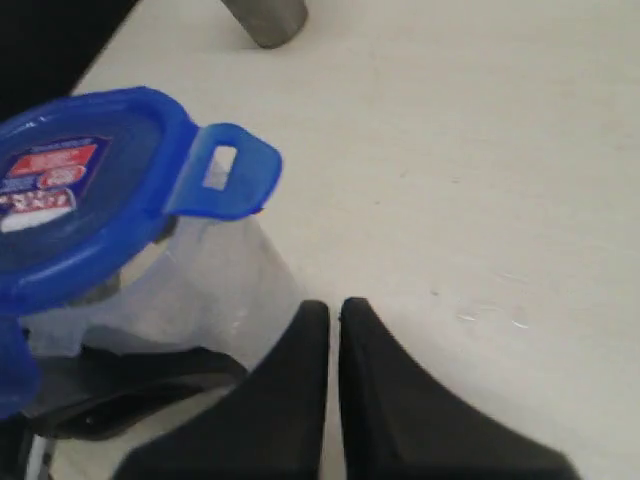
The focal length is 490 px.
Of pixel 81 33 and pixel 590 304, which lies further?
pixel 81 33

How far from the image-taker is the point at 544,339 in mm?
244

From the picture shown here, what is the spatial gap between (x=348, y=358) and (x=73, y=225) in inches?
3.37

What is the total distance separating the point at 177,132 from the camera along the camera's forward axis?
157 mm

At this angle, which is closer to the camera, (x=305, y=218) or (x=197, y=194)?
(x=197, y=194)

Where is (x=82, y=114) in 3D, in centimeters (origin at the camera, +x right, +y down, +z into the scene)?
(-8.3, -3.7, 17.5)

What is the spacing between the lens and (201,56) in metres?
0.551

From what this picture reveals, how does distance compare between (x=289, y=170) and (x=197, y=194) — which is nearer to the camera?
(x=197, y=194)

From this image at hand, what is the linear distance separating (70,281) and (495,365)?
20.2cm

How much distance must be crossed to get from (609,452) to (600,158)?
0.154 m

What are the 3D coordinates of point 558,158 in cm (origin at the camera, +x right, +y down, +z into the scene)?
(14.0, -3.6, 29.1)

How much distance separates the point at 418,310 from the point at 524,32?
217 millimetres

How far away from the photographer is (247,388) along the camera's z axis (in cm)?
7.7

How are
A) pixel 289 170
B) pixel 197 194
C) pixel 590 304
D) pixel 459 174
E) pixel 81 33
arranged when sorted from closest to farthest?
1. pixel 197 194
2. pixel 590 304
3. pixel 459 174
4. pixel 289 170
5. pixel 81 33

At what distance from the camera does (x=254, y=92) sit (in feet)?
1.516

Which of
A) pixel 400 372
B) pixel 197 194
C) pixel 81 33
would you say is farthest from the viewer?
pixel 81 33

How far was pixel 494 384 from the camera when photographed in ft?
0.800

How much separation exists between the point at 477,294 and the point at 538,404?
0.202ft

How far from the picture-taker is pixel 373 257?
1.020ft

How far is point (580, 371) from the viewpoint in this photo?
0.755ft

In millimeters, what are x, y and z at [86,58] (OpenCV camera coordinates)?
(-332, -231, 711)

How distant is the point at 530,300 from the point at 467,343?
0.129ft

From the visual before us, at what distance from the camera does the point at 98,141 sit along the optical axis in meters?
0.161
